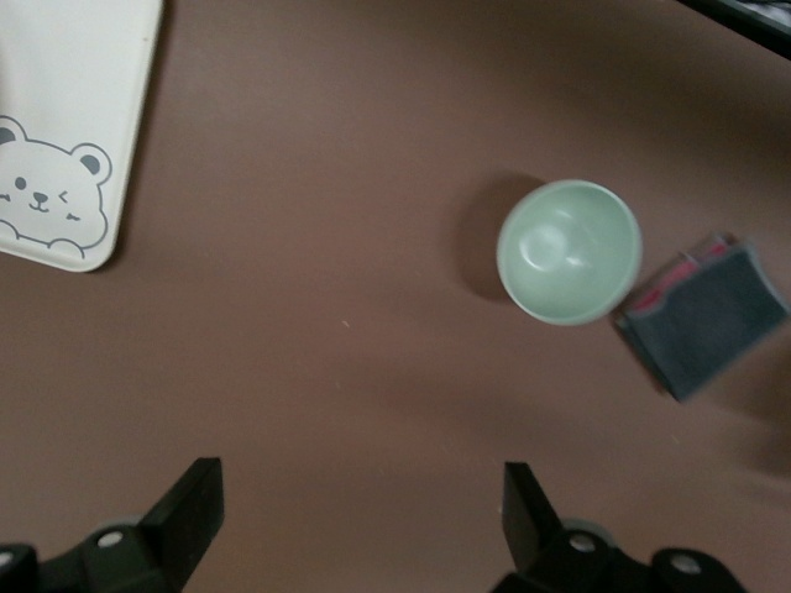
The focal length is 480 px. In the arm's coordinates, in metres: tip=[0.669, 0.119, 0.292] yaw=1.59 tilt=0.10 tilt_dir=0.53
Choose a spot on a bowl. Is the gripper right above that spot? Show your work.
Bowl: pixel (570, 246)
Going straight down, the gripper lands at: (367, 298)
Offset right in the picture: about 0.187 m
Offset up in the picture: about 0.046 m
Picture right, in the arm's axes = (cos(yaw), sin(yaw)) = (cos(1.59), sin(1.59)) = (-0.019, 1.000)
Picture up, in the arm's axes = (-sin(yaw), cos(yaw)) = (-1.000, -0.019)
Move = offset right * picture right + offset up * picture up = 0.187 * (-0.019, 1.000) + 0.046 * (-1.000, -0.019) = (-0.050, 0.186) m
Target = tip + move = (0.669, 0.119) + (-0.050, 0.186) = (0.619, 0.305) m
Distance to move = sqrt((-0.050)^2 + 0.186^2) = 0.193 m
Lined up (within 0.02 m)? 0.193 >= 0.02, so no
